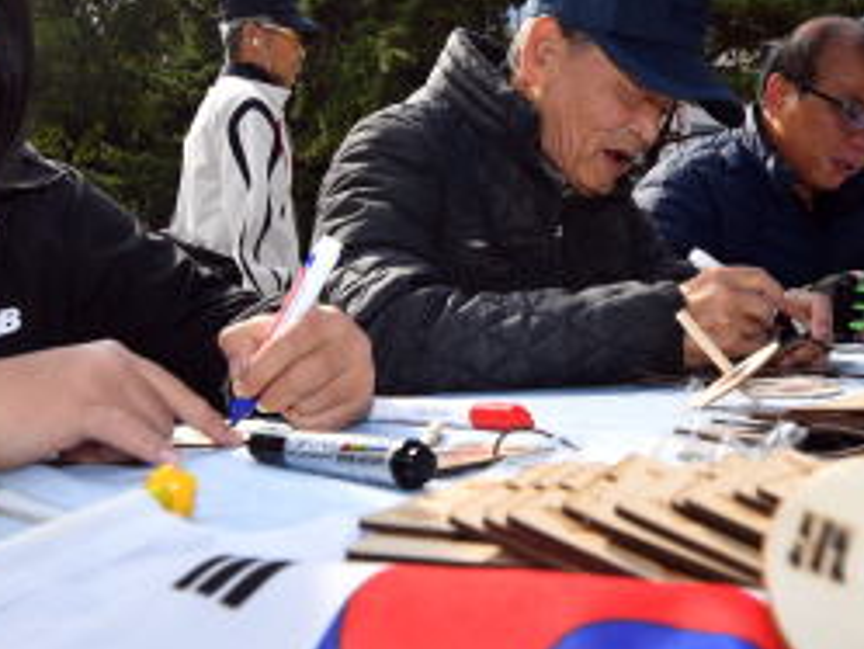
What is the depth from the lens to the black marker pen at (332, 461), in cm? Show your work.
Edges: (247, 448), (436, 467)
Actual size across the line of sight ~ 14.3 cm
Size in pixels = sqrt((436 - 247)**2 + (467 - 448)**2) = 190 px
Focal length ~ 1030 px
Distance = focal length * actual size / size in pixels = 1030 * 14.3 / 190 = 77.5 cm
